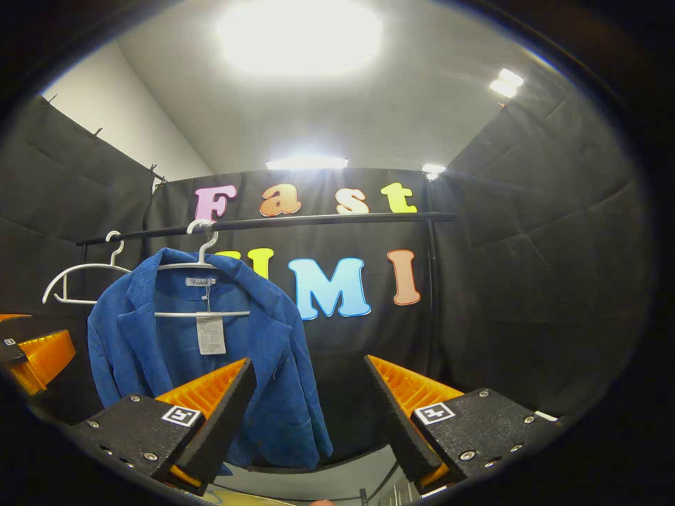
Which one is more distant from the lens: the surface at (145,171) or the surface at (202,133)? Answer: the surface at (202,133)
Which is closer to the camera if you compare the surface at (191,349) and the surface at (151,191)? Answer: the surface at (191,349)
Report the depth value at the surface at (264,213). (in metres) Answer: 1.130 m
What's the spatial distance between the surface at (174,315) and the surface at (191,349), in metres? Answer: 0.088 m
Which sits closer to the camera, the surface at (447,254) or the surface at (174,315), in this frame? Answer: the surface at (174,315)
